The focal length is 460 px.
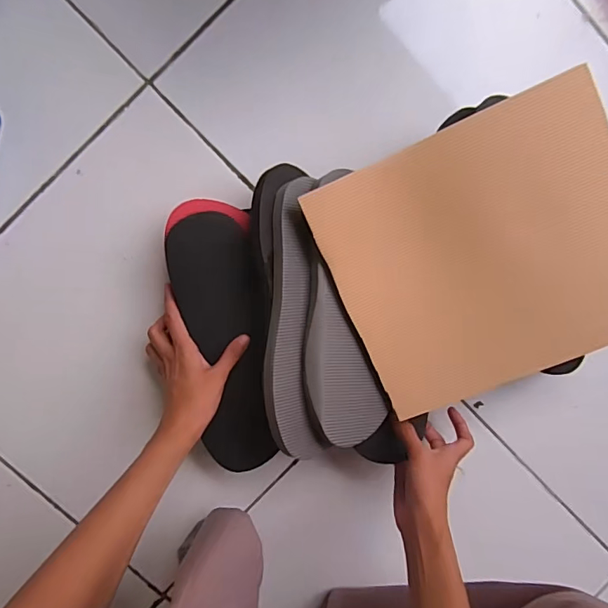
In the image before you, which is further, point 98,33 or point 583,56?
point 583,56

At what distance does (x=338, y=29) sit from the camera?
0.492m

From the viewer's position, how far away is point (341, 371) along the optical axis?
0.434 metres

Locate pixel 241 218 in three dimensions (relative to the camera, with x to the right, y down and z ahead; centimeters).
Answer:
(-6.2, -8.4, 45.8)

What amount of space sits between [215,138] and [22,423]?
0.371m

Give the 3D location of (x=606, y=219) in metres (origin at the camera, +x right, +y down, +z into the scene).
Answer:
(0.260, -0.073, 0.398)

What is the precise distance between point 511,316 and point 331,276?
17.2 centimetres

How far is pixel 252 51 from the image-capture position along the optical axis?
48.9 cm

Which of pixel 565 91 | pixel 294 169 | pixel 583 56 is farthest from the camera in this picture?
pixel 583 56

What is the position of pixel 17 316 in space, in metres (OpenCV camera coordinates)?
(-0.302, 0.014, 0.489)

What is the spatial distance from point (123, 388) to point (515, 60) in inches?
22.75

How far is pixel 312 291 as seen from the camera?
1.434ft

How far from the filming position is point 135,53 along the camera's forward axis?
472mm

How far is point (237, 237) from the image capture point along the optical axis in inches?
17.99

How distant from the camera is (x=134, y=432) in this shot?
20.24 inches

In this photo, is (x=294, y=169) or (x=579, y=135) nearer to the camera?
(x=579, y=135)

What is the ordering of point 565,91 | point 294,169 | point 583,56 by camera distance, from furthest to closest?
point 583,56
point 294,169
point 565,91

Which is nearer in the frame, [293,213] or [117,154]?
[293,213]

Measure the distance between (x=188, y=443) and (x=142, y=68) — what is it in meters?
0.374

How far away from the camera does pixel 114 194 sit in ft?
1.593

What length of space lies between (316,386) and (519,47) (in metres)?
0.445

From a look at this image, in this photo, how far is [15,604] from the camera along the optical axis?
28.2cm

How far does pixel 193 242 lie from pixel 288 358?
150mm
